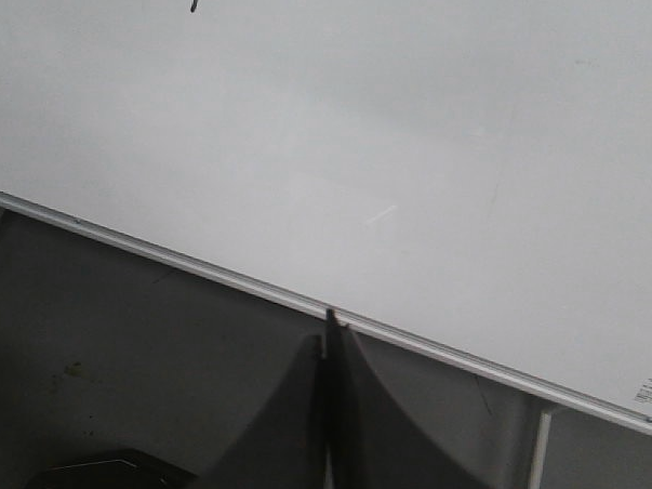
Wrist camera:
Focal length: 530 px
**What's the range from the camera to point column 514, row 276?**
About 0.385 metres.

**From the camera, how far is point column 624, row 351?**
About 0.387 metres.

**Depth to point column 3, row 152, please.**
About 0.492 metres.

**I'm wondering how far point column 441, row 314 is from point column 3, row 152.**
About 0.420 metres.

**What's the depth of point column 474, row 314 in this frame?**
About 0.411 metres.

**How far from the camera would you say point column 614, row 397 is?**
About 0.411 metres.

**Work out which of point column 476, row 122 and point column 441, row 314 is closer to the camera.**
Point column 476, row 122.

**Please give distance of point column 474, row 314 from point column 514, row 276.**
About 0.046 metres.

